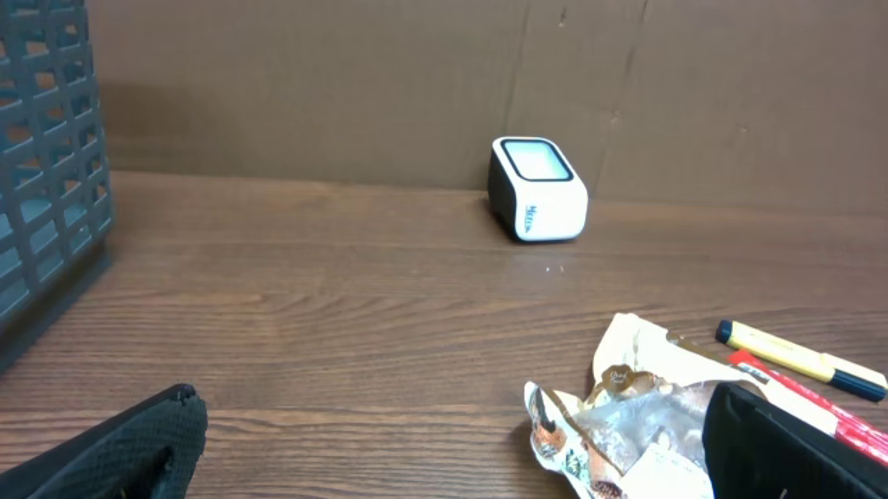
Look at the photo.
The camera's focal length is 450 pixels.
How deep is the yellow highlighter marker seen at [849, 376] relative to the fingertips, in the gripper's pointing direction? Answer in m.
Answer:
Close to 0.201 metres.
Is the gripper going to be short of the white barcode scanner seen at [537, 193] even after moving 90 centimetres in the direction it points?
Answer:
no
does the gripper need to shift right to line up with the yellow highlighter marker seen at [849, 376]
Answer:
yes
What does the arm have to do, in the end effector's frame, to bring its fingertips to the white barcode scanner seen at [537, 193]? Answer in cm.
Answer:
The fingertips will meet the white barcode scanner seen at [537, 193] after a gripper-frame move of 9.7 centimetres right, 8.6 centimetres down and 39.4 centimetres forward.
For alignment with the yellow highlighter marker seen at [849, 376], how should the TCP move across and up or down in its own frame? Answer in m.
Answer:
It's 0.316 metres right and 0.170 metres down in the gripper's frame.
